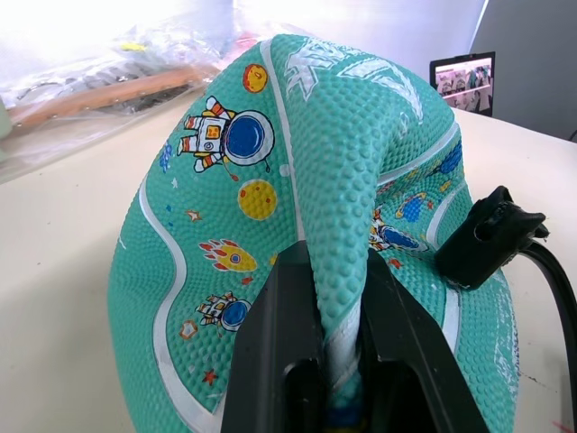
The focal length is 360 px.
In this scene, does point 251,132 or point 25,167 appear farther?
point 25,167

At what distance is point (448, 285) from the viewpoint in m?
0.111

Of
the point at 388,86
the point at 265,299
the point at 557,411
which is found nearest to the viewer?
the point at 265,299

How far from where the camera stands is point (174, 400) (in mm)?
92

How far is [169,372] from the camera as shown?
98 mm

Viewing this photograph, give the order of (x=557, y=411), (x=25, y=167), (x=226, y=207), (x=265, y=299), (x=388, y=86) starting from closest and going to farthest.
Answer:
(x=265, y=299) → (x=388, y=86) → (x=226, y=207) → (x=557, y=411) → (x=25, y=167)

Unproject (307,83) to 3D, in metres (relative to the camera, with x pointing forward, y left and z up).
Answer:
(0.089, -0.005, 0.033)

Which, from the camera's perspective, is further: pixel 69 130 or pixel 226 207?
pixel 69 130

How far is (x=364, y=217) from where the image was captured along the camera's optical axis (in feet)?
0.219

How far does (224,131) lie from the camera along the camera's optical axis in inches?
4.52

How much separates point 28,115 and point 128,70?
0.526ft

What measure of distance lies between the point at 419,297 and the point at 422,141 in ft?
0.155

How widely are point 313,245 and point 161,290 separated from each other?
0.076 meters

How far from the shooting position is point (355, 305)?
62mm

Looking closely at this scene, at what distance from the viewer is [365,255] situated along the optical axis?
0.216 ft

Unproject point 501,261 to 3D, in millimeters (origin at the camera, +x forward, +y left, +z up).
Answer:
(103, -64, -14)

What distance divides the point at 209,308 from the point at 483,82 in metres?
1.015

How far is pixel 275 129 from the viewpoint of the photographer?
0.107 m

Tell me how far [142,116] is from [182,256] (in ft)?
1.093

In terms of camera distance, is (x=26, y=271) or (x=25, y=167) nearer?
(x=26, y=271)

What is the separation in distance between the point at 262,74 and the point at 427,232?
79 mm

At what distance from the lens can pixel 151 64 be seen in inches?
18.89

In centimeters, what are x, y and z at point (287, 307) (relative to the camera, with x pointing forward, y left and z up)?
(6.2, 0.0, -1.6)
